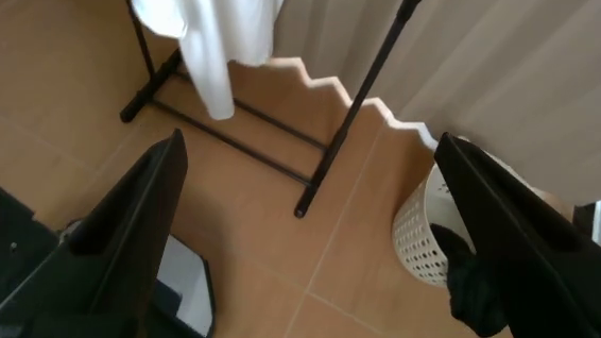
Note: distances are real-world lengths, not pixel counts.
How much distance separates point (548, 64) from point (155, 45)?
1.316 metres

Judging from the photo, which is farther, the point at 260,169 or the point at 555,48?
the point at 260,169

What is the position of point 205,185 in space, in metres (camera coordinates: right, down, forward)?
(-0.330, 0.058, 1.170)

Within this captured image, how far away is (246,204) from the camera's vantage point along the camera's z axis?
1.176 m

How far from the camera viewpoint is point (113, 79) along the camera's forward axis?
1235 mm

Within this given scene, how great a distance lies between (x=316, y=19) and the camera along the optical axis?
1187 mm

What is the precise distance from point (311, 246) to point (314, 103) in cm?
55.4

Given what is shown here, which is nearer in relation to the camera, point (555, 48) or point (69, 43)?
point (555, 48)

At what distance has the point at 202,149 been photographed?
121.3 centimetres

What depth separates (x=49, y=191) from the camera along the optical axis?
1.059 meters

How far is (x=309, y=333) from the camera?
1.086 metres

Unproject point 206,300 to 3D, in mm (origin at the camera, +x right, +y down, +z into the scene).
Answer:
(-230, 321, 827)

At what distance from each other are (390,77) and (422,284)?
0.737 meters

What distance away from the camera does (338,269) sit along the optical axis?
1167 millimetres

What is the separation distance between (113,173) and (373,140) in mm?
959

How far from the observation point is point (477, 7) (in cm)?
86.1

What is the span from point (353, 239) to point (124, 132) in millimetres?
894

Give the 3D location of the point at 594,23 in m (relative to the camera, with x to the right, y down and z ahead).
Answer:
(0.664, -0.329, 0.779)

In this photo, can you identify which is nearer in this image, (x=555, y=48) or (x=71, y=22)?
(x=555, y=48)

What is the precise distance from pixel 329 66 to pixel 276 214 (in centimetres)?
62.3

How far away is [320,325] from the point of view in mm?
1098
